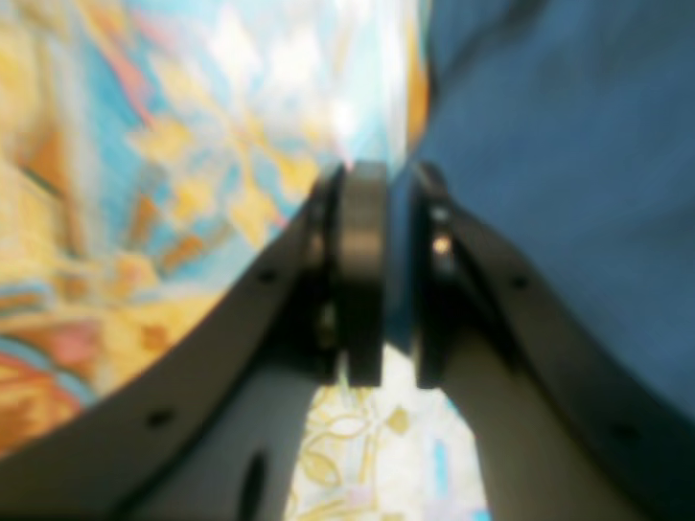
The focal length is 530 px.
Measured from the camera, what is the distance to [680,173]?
0.497ft

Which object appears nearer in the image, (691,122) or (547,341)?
(547,341)

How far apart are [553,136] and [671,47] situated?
1.73 inches

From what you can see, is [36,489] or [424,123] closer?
[36,489]

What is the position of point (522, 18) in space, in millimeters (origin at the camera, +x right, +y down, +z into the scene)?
(50, -69, 143)

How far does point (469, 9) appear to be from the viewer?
144 mm

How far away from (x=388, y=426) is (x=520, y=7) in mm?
132

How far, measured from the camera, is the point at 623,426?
55mm

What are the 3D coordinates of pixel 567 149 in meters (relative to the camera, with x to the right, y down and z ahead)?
(0.065, -0.033, 0.150)

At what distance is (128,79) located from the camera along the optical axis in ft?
0.504

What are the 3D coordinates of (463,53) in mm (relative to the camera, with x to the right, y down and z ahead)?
(33, -59, 145)

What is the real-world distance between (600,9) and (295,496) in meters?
0.172

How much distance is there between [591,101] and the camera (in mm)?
148

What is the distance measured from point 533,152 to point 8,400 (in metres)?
0.170

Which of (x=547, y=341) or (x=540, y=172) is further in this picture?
(x=540, y=172)

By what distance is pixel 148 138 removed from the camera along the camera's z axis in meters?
0.156

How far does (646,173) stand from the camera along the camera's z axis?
0.152 meters

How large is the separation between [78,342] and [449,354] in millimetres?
118

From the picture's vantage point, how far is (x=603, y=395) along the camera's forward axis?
0.059 m

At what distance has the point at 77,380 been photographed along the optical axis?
0.163 metres

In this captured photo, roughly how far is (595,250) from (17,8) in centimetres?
18.2
